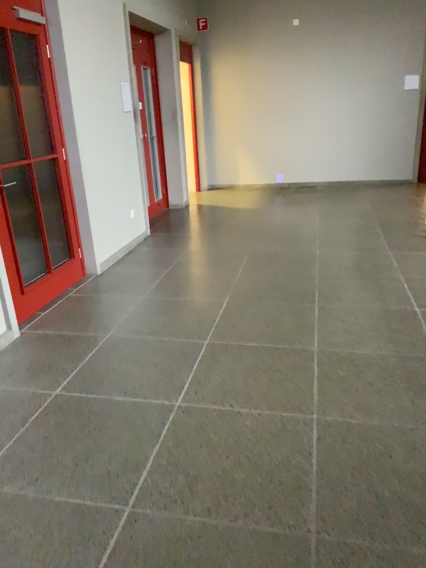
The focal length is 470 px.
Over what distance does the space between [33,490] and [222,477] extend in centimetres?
76

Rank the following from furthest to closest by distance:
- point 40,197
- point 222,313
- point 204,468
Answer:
point 40,197, point 222,313, point 204,468

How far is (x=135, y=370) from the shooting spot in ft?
8.95

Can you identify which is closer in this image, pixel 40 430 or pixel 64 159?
pixel 40 430

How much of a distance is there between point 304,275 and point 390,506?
8.24 feet

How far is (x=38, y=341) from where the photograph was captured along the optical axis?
10.2 ft

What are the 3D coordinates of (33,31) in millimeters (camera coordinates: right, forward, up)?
(-1323, 3477, 1826)

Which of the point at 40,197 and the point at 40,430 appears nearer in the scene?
the point at 40,430

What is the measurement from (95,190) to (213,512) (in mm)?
3250

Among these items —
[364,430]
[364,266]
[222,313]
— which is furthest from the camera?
[364,266]

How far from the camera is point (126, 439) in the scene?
2.16 metres

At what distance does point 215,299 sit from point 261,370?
1.10 meters

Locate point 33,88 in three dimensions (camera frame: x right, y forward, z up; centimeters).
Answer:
(-135, 354, 142)

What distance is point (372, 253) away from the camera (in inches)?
181

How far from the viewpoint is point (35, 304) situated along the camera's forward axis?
140 inches

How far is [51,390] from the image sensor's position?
2566 mm

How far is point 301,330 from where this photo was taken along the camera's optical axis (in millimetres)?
3111

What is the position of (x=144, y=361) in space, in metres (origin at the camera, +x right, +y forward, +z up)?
(-0.41, 2.82, -0.50)

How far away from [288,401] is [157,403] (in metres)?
0.67

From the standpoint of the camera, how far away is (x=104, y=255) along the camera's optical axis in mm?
4570

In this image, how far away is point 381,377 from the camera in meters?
2.56

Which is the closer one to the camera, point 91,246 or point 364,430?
point 364,430

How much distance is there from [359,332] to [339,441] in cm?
110
